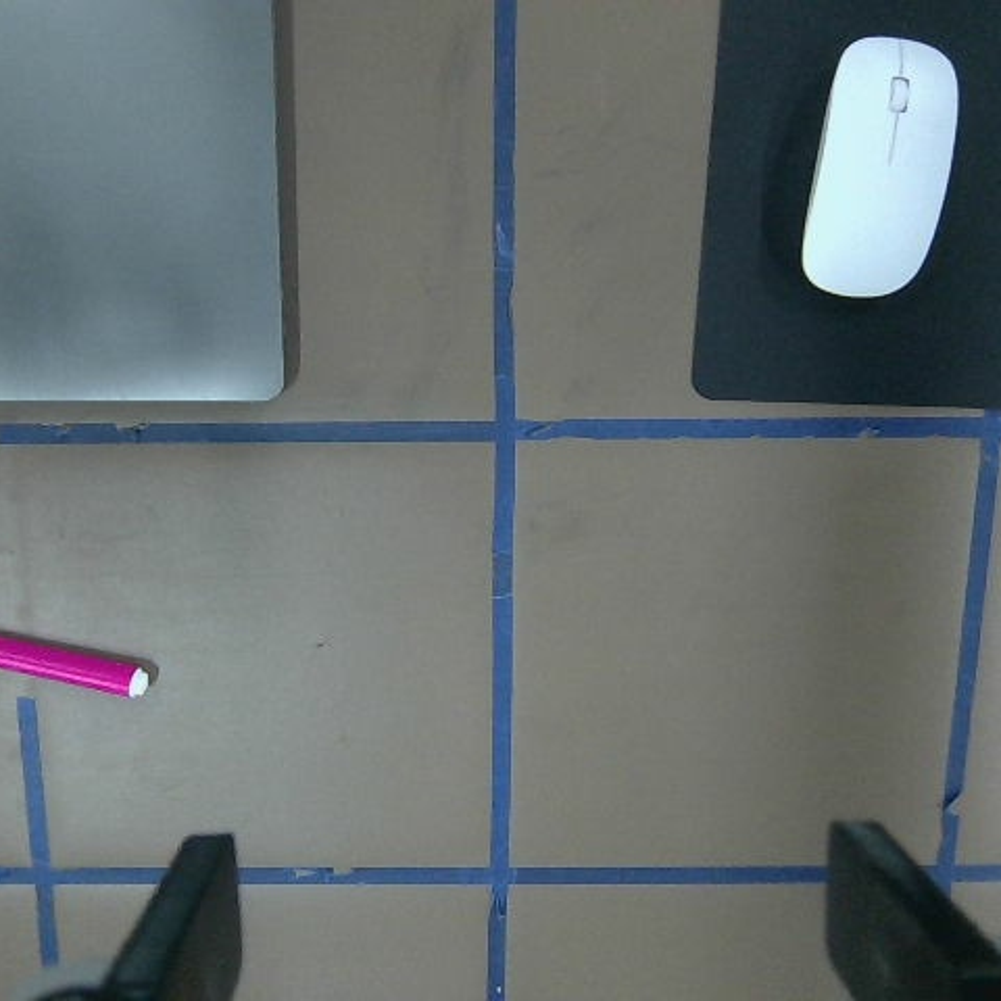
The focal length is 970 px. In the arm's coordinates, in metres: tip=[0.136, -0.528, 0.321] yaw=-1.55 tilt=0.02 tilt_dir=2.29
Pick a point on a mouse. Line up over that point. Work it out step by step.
Mouse: pixel (893, 109)
Spot straight below the gripper: (489, 537)
Error right in the picture ≈ 0.179 m
Error up in the picture ≈ 0.190 m
Picture right, in the arm's axes = (cos(yaw), sin(yaw)) = (cos(-1.55), sin(-1.55)) = (0.021, -1.000)
Picture up, in the arm's axes = (-sin(yaw), cos(yaw)) = (1.000, 0.021)
Move = error right × picture right + error up × picture up = 0.179 × (0.021, -1.000) + 0.190 × (1.000, 0.021) = (0.194, -0.175) m
Target = tip + move = (0.136, -0.528) + (0.194, -0.175) = (0.330, -0.703) m
Length of the move = √(0.194² + (-0.175)²) = 0.261 m
Lined up to begin with (within 0.02 m)? 0.261 ≥ 0.02, so no
